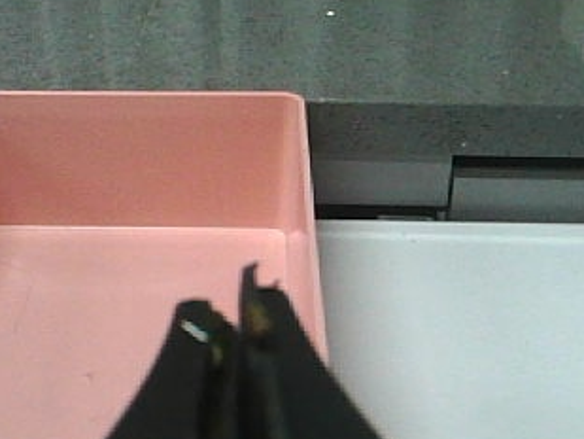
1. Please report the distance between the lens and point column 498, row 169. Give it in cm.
about 66.4 centimeters
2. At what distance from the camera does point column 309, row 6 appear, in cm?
about 76.9 centimeters
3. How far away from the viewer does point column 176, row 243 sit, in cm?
about 62.7 centimeters
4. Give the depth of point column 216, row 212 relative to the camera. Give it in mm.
about 637 millimeters
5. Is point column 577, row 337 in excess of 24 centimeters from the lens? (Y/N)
Y
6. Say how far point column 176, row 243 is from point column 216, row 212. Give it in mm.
about 34 millimeters
